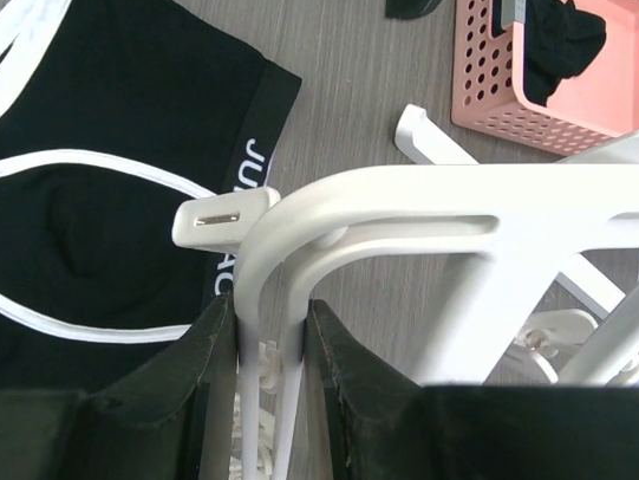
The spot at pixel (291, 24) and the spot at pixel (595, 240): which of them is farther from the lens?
spot at pixel (291, 24)
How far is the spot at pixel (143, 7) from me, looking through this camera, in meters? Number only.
0.335
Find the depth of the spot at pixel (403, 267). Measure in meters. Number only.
0.436
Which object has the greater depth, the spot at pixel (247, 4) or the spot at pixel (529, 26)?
spot at pixel (529, 26)
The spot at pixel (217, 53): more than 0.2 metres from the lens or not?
yes
